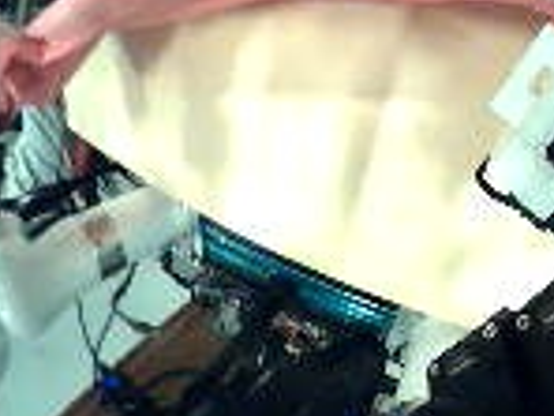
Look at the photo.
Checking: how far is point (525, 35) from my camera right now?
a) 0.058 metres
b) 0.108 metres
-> b)
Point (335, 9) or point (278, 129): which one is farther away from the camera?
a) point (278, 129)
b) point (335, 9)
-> a)
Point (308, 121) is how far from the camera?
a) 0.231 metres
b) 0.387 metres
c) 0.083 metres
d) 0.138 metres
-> a)
